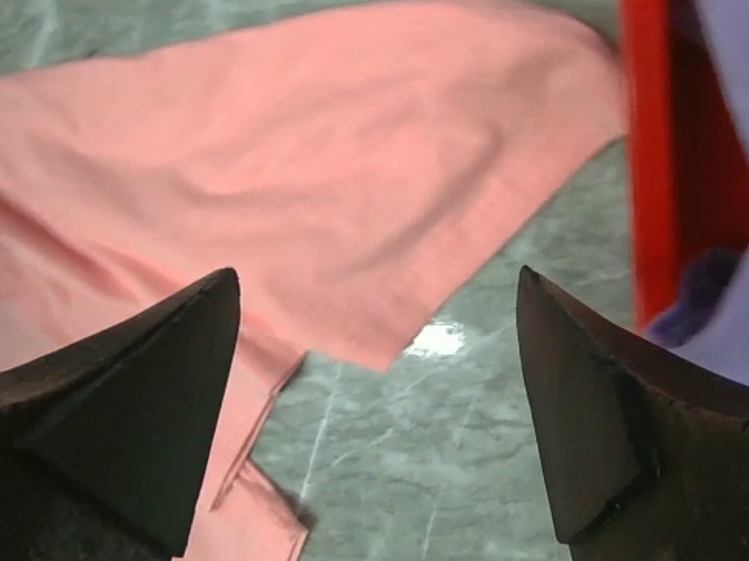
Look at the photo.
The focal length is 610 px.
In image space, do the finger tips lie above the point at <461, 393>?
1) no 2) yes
2
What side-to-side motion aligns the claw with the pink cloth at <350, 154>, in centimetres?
2.0 centimetres to the left
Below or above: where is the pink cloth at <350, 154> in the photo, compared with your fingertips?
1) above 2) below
1
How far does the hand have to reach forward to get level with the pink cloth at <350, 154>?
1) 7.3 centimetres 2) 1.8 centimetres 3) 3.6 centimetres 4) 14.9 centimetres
4
